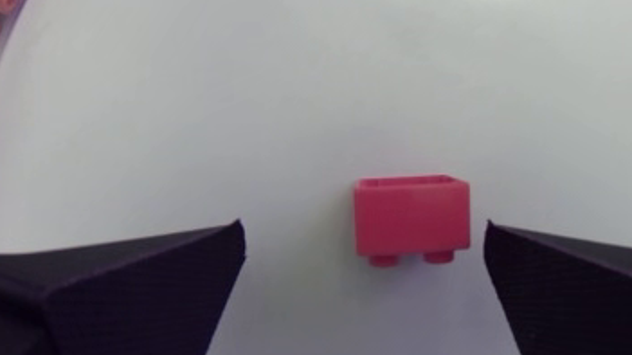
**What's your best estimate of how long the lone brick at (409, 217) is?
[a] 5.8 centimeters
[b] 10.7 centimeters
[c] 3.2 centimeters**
[c] 3.2 centimeters

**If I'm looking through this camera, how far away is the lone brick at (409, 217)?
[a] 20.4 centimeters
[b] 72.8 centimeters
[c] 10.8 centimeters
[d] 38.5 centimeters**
[c] 10.8 centimeters

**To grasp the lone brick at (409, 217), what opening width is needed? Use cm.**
2.2 centimeters.

